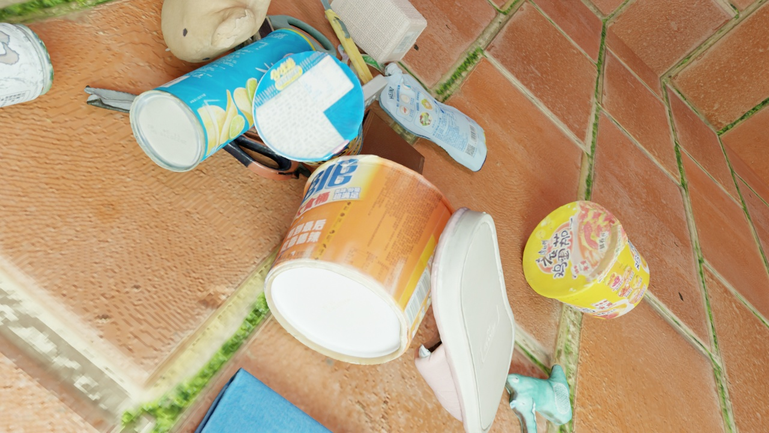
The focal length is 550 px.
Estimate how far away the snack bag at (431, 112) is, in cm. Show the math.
Opposite edges: (385, 86), (485, 159)
Actual size across the view ≈ 17.8 cm
Size in the image = sqrt((485 - 385)^2 + (159 - 86)^2) = 124 px
Depth = focal length * actual size / size in the image = 550 * 17.8 / 124 = 79.0 cm
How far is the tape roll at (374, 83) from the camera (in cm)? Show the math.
Opposite edges: (367, 54), (368, 106)
Actual size across the view ≈ 7.4 cm
Size in the image = sqrt((368 - 367)^2 + (106 - 54)^2) = 52 px
Depth = focal length * actual size / size in the image = 550 * 7.4 / 52 = 78.3 cm
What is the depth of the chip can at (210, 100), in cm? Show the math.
Opposite edges: (133, 133), (315, 49)
Actual size across the view ≈ 18.9 cm
Size in the image = sqrt((315 - 133)^2 + (133 - 49)^2) = 200 px
Depth = focal length * actual size / size in the image = 550 * 18.9 / 200 = 52.0 cm
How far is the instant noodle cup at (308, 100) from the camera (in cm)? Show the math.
Opposite edges: (252, 106), (364, 107)
Actual size across the view ≈ 10.7 cm
Size in the image = sqrt((364 - 252)^2 + (107 - 106)^2) = 112 px
Depth = focal length * actual size / size in the image = 550 * 10.7 / 112 = 52.5 cm
